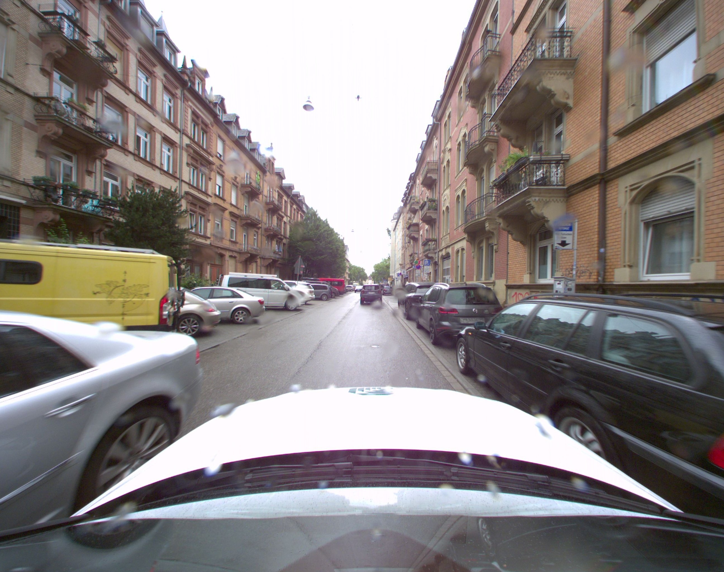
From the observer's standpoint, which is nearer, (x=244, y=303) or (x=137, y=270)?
(x=137, y=270)

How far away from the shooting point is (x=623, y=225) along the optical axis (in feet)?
20.0

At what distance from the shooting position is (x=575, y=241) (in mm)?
7237

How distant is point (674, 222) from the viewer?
18.4 feet

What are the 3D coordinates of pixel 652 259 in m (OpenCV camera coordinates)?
(6.42, -0.57, 6.08)

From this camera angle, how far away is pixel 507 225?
9696 millimetres

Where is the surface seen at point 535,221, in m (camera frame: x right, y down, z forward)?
(5.70, -2.08, 9.15)

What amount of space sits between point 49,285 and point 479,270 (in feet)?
47.7

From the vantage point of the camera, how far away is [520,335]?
2957mm

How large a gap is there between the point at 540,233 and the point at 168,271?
1085cm

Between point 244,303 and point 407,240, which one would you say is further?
point 407,240

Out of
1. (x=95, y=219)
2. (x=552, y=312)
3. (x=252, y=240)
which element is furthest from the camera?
(x=252, y=240)

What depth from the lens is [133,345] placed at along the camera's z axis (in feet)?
6.58

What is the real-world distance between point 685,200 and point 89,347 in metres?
8.64

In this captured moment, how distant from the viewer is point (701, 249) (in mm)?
4631

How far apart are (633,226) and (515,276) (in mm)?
4486

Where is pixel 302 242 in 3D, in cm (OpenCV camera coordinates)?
(-958, -616, 4050)

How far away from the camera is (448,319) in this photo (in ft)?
21.3

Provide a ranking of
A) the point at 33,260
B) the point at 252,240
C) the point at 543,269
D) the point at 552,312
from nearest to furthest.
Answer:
the point at 552,312
the point at 33,260
the point at 543,269
the point at 252,240

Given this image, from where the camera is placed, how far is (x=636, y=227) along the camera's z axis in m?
5.95

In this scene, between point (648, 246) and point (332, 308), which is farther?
point (332, 308)

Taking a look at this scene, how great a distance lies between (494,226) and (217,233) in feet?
80.0

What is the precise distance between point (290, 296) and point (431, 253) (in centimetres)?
1341
